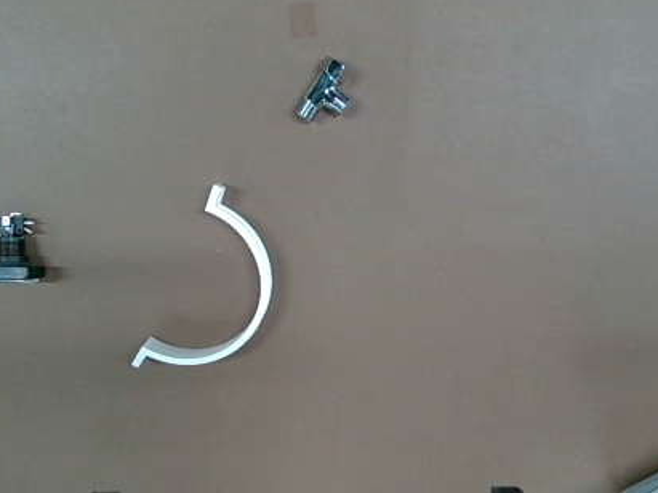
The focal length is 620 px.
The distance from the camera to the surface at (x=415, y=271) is 59 centimetres.
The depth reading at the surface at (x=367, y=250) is 59 centimetres.
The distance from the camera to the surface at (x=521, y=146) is 57 centimetres.
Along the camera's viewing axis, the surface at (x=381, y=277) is 59 centimetres out.
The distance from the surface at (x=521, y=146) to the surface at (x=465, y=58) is 9 centimetres.
